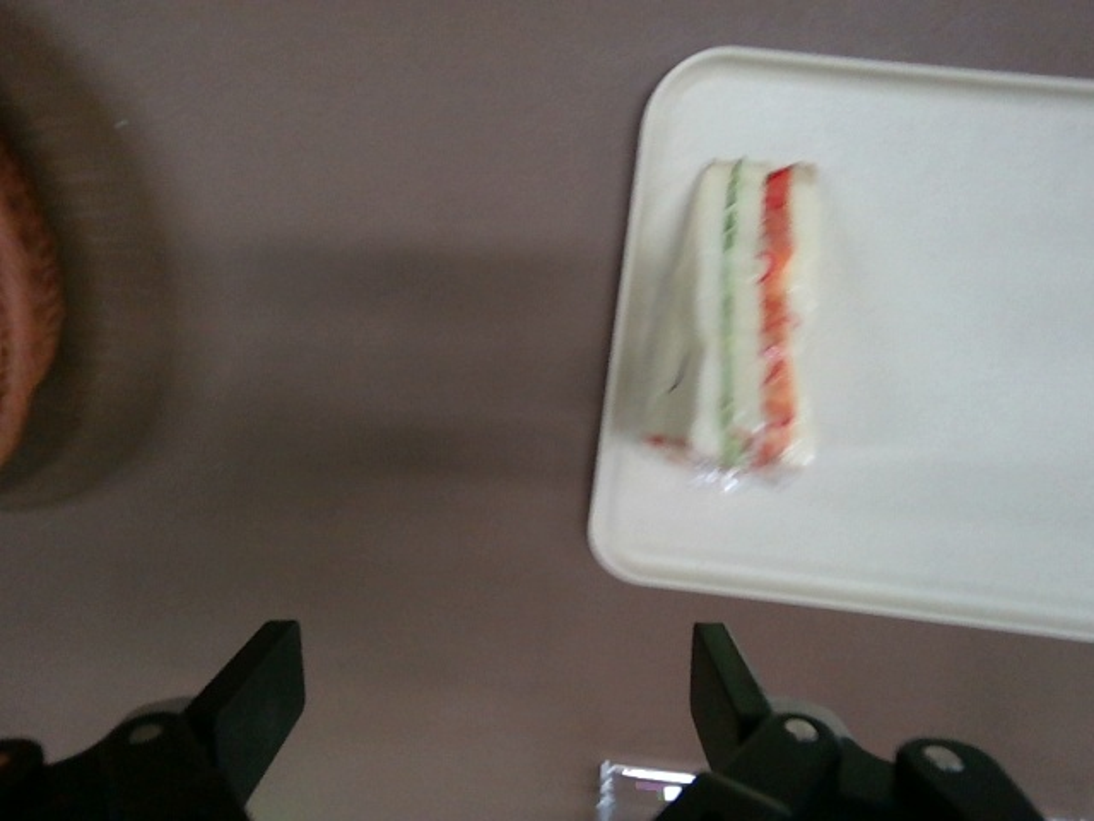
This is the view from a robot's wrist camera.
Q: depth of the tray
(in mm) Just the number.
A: 351
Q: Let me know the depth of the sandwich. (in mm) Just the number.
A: 276
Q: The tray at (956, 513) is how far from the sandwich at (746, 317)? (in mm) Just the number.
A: 180
